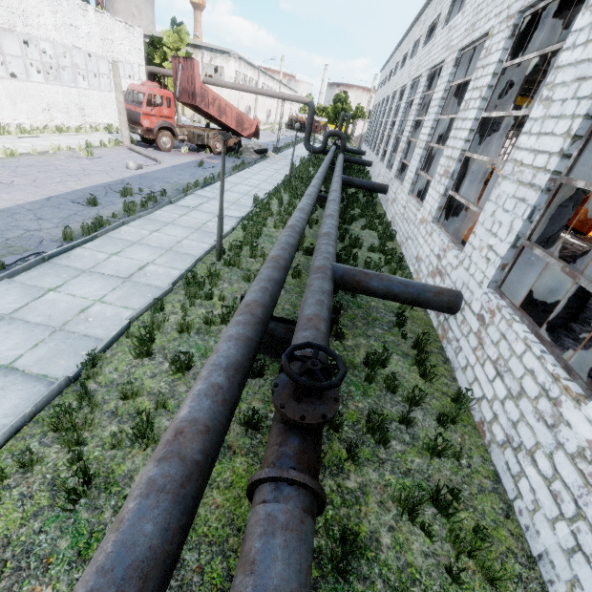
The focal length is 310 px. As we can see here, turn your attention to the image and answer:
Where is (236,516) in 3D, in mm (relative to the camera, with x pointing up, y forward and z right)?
(-2535, 3513, -687)

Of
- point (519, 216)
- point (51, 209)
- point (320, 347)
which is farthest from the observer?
point (51, 209)

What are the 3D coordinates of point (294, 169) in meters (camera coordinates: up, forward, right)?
(9.70, 23.43, -0.11)

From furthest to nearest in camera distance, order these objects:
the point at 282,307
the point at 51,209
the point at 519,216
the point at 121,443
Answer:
the point at 51,209 → the point at 282,307 → the point at 519,216 → the point at 121,443

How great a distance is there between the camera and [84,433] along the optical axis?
401cm

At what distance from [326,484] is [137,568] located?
2.52 meters

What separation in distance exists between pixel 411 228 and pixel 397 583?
10907 mm

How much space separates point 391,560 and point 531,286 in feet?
24.1

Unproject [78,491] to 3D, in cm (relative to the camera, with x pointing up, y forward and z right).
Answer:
(-221, 345, -246)

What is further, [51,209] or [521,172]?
[51,209]

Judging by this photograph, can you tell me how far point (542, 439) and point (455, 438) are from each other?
1283mm

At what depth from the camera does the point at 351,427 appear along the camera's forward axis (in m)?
4.82

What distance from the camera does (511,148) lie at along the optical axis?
3910 cm

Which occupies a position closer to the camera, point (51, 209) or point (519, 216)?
point (519, 216)

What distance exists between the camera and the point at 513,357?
15.8 feet

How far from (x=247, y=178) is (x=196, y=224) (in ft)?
31.5

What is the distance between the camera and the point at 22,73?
2634cm

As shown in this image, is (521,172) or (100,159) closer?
(521,172)

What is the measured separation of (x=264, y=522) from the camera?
2.42 metres

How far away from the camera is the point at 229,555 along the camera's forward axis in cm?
320

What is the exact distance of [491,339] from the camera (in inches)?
215

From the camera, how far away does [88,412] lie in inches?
168

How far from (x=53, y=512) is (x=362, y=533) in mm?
3416
